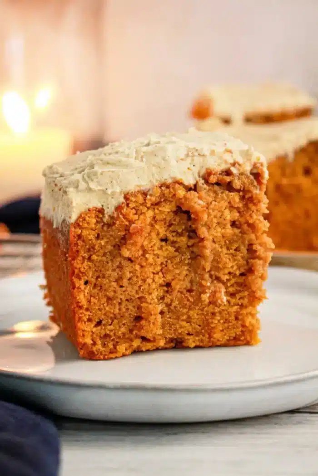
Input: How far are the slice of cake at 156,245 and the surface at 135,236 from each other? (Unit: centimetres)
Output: Approximately 0.9 centimeters.
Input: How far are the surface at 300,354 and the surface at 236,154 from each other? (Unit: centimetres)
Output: Approximately 6.3 centimeters.
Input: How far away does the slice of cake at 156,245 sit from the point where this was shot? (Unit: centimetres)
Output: Approximately 29.3 centimeters.
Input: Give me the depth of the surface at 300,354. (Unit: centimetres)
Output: Approximately 28.5 centimeters.
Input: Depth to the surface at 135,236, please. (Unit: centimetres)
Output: Approximately 28.7 centimeters.
